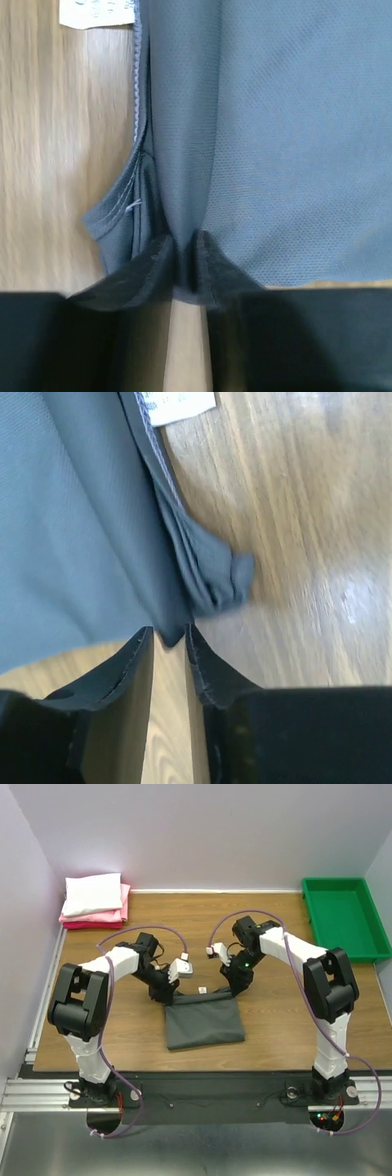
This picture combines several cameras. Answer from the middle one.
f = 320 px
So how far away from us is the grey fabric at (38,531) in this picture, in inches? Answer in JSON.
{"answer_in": 6.8}

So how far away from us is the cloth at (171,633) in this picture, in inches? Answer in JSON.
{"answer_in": 6.2}

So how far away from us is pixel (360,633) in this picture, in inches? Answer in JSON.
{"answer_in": 5.9}

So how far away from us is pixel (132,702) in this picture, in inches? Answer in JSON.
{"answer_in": 3.1}

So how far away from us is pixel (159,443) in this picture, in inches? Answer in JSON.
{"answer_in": 5.5}

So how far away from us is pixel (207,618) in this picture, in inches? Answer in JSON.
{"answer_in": 6.7}

